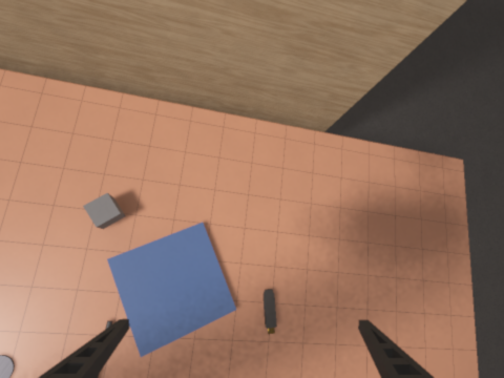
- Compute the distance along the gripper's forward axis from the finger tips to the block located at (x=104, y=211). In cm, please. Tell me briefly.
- Roughly 16.8 cm.
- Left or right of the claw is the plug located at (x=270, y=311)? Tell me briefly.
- Confirmed: right.
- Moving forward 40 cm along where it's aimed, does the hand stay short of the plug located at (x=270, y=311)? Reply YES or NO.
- NO
